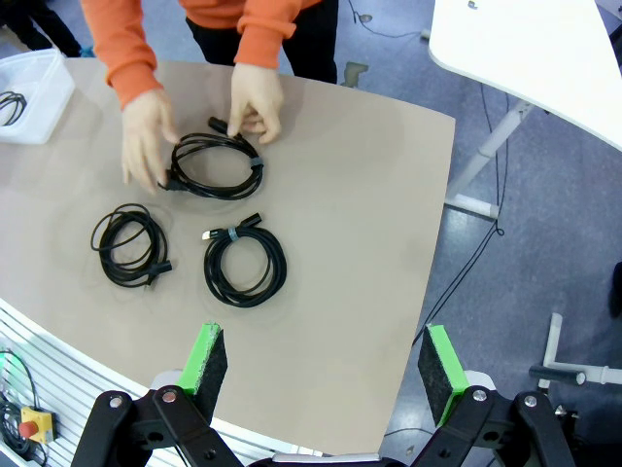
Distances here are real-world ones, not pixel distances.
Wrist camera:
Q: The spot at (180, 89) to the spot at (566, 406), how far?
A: 192.4 centimetres.
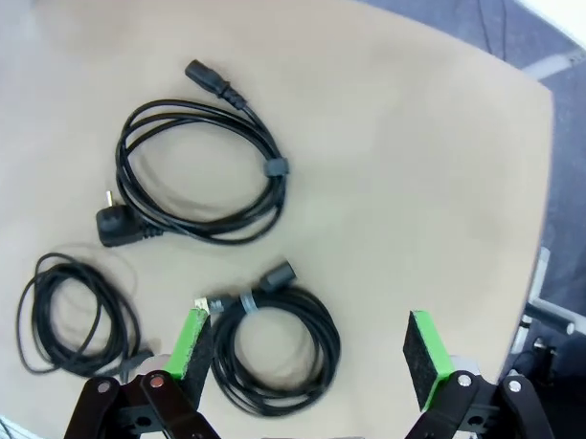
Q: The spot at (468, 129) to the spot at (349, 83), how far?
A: 13.5 centimetres.
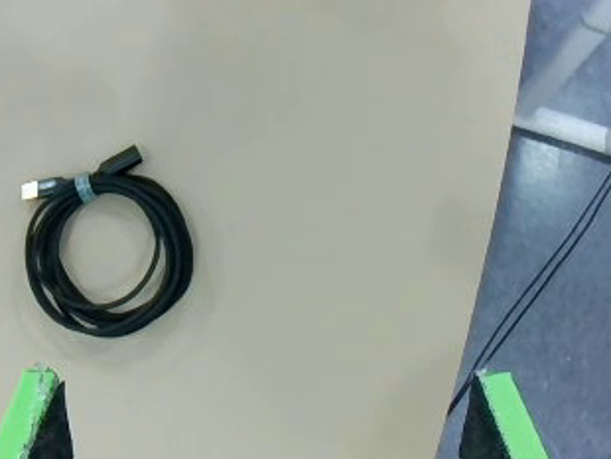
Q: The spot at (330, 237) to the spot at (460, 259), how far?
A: 10.1 centimetres.
